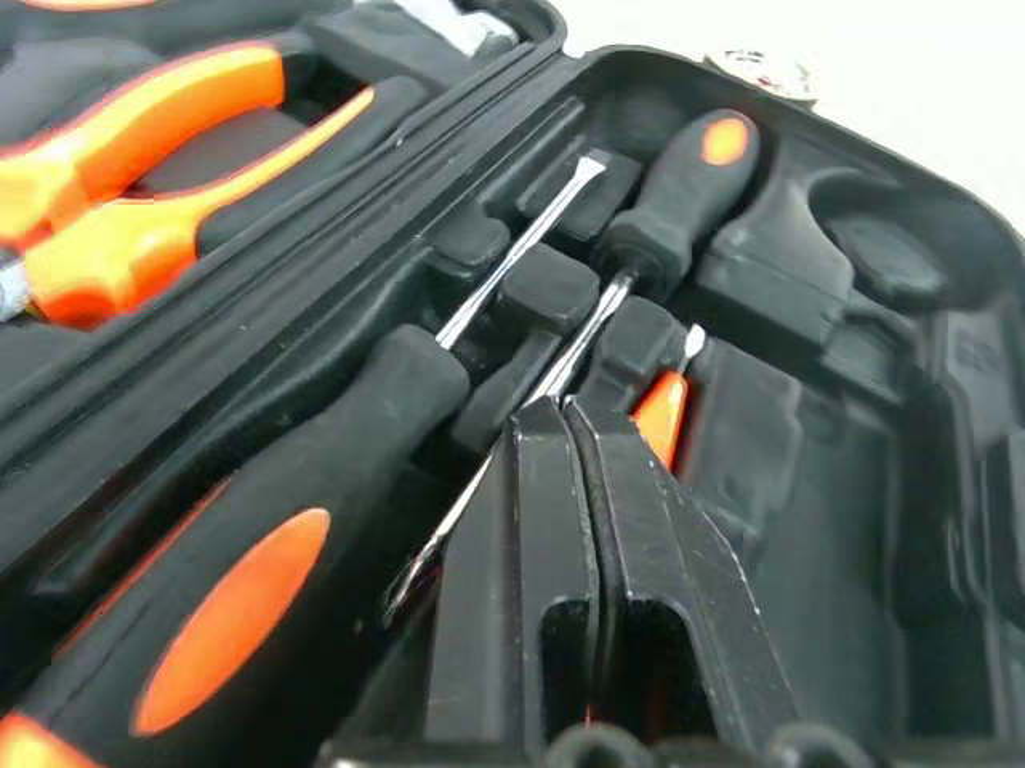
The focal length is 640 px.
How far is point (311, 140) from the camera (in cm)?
13.4
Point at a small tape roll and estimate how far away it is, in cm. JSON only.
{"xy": [767, 66], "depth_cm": 21.7}
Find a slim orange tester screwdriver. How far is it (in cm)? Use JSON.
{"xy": [660, 416], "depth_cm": 11.8}
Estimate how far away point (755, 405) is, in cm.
12.2
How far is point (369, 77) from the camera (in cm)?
16.4
